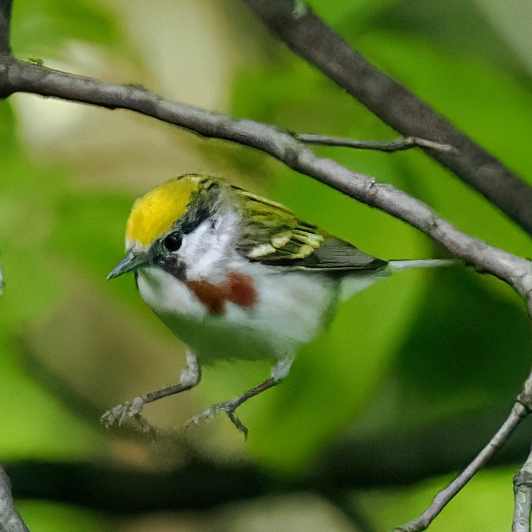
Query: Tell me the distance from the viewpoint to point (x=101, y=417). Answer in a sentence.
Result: Its depth is about 279 mm.
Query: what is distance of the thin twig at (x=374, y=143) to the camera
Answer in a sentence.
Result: It's about 267 mm away.
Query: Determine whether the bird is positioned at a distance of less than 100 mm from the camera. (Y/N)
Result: N
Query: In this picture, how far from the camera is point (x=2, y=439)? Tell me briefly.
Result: About 284 mm from the camera.
